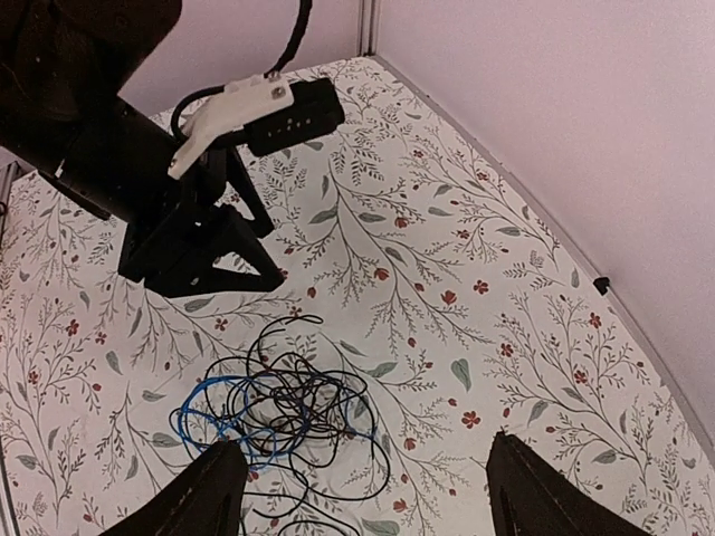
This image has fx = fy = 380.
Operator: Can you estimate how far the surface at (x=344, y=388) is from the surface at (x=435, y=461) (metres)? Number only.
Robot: 0.104
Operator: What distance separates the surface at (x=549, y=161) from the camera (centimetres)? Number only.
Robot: 44.4
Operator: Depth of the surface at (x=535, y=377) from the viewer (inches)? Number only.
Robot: 13.3
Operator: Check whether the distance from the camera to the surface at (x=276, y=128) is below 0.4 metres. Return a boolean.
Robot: True
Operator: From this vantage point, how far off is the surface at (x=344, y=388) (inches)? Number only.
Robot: 12.9
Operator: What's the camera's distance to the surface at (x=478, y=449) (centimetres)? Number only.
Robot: 30.1
